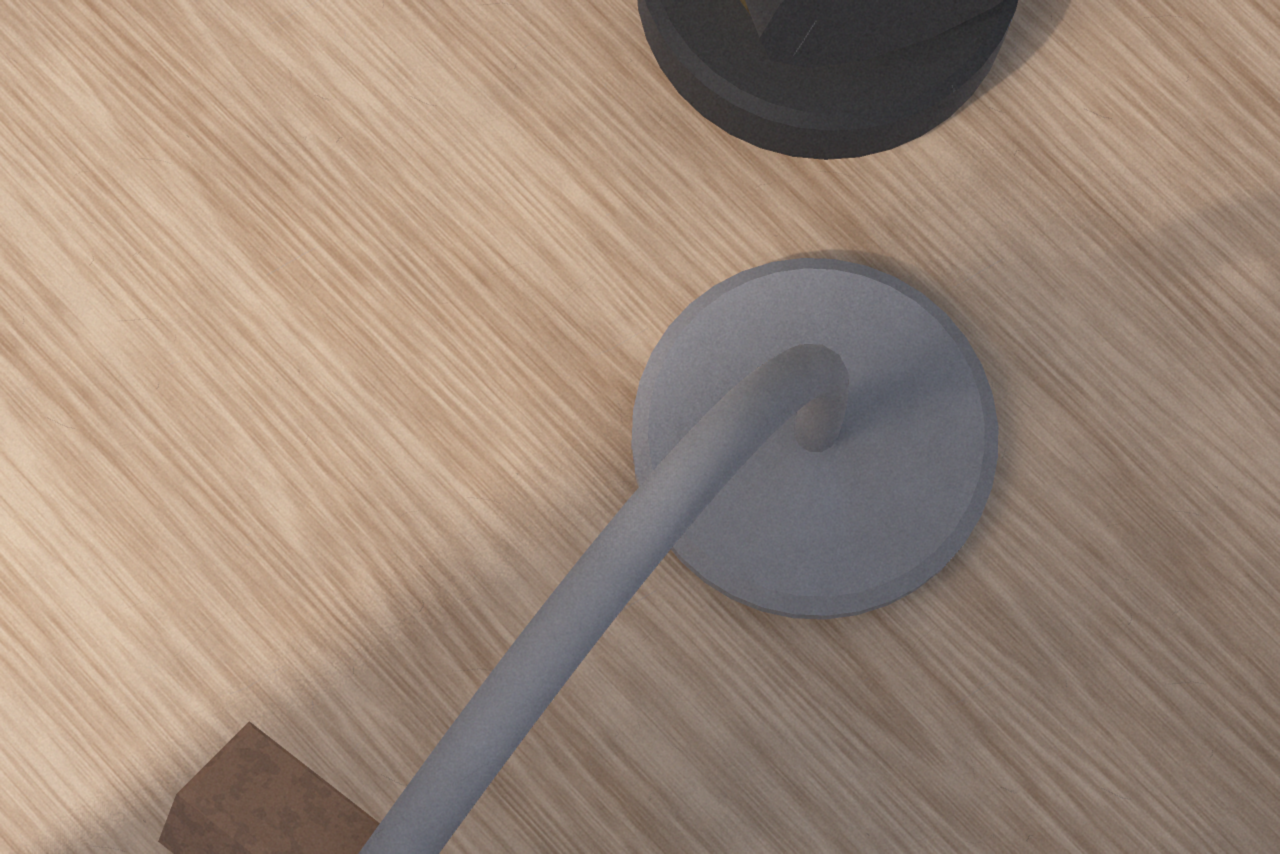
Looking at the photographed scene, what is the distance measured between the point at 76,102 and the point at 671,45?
0.196m

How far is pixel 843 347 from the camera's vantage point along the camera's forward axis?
0.755 m

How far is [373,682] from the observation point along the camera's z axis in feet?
2.455

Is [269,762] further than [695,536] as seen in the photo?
No

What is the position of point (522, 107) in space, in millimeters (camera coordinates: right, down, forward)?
(-38, -104, 791)

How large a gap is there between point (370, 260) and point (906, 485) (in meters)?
0.186

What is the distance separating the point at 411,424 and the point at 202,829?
0.869ft

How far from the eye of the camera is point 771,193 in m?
0.785

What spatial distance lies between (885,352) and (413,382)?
0.489 ft

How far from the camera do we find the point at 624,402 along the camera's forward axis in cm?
76.9

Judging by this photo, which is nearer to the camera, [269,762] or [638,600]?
[269,762]

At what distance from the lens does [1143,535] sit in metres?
0.760

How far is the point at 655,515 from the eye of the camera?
1.706 ft

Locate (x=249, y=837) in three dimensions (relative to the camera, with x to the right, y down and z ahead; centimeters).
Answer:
(-8.2, 8.6, 51.3)

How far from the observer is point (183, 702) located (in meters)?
0.747

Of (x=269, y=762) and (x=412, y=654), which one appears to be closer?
(x=269, y=762)

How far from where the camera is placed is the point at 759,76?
2.484 ft

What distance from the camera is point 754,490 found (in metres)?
0.744

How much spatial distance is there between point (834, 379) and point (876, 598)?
0.147m

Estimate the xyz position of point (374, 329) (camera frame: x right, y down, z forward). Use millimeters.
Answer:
(-84, -31, 774)

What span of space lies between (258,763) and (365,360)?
26.5cm
